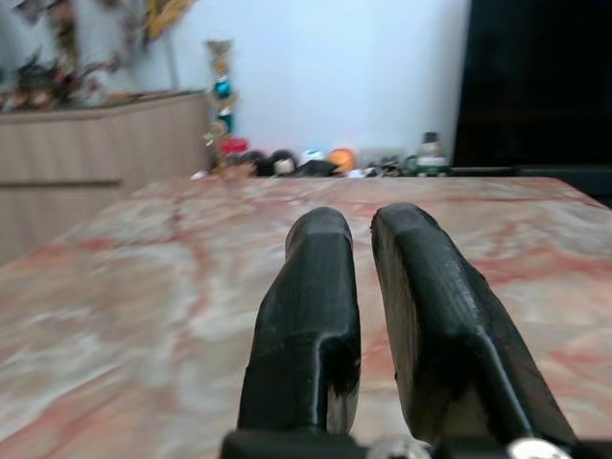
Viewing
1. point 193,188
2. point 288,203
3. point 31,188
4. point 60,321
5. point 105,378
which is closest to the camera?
point 105,378

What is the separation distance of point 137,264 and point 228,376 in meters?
0.257

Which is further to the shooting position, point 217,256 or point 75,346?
point 217,256

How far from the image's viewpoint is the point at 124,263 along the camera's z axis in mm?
508

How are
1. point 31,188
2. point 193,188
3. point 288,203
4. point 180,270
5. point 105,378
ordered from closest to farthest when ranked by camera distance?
point 105,378
point 180,270
point 288,203
point 193,188
point 31,188

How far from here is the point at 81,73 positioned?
113.7 cm

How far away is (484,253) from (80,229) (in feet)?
2.046

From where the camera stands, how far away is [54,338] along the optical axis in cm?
36.9

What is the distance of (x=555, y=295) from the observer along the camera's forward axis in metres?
0.402

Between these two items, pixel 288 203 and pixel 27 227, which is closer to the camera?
pixel 288 203

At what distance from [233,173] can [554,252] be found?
3.302 feet

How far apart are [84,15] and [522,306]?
1.314 m

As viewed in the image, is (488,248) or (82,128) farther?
(82,128)

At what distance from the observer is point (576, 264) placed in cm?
45.8

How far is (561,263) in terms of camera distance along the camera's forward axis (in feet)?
1.524

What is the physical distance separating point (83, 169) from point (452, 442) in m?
1.044

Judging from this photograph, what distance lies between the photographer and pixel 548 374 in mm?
302

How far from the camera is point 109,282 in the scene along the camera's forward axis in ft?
1.525

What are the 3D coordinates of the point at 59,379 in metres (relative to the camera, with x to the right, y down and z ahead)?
(-0.206, 0.126, 0.319)

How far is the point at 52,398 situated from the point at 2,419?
3.1 centimetres

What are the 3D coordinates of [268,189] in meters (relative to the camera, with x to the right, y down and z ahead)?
(-0.081, -0.085, 0.812)

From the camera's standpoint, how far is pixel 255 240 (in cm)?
55.5

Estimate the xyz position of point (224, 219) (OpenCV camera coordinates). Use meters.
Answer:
(-0.137, -0.016, 0.643)
